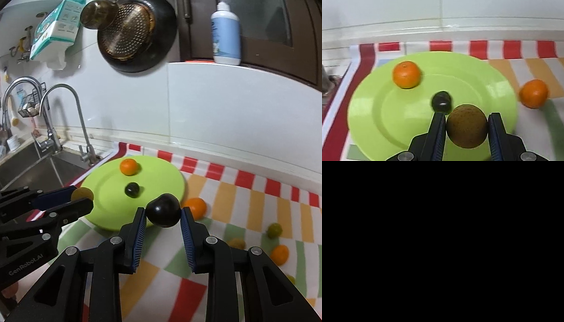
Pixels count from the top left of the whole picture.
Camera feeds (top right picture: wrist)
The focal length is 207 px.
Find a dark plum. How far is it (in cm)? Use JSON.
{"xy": [441, 100], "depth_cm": 24.2}
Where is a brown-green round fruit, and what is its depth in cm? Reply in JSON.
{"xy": [467, 126], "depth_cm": 11.2}
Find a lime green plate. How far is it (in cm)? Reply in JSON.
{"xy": [388, 107], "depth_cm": 25.9}
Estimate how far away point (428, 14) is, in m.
0.356
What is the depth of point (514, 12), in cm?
37.2
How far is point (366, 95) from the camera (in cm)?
25.9
